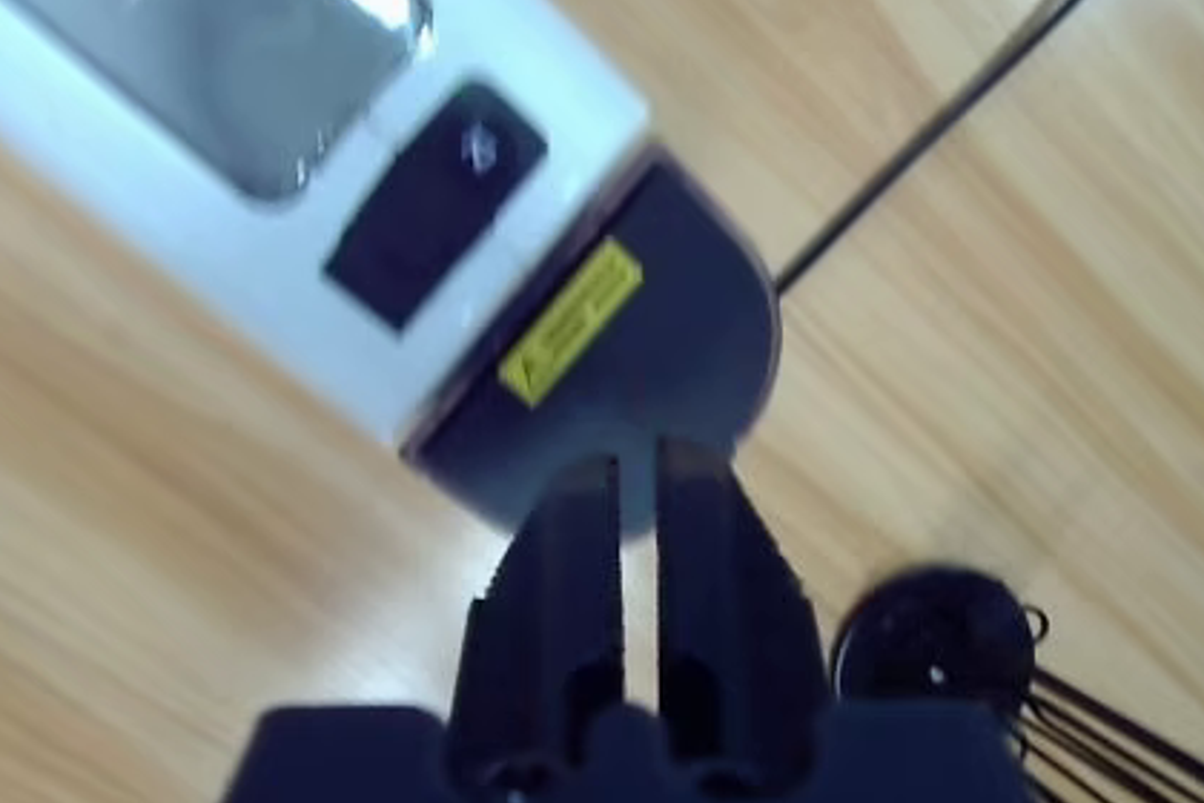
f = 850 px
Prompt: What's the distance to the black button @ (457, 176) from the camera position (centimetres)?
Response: 16.2 centimetres

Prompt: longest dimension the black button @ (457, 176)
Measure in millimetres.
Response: 47 millimetres

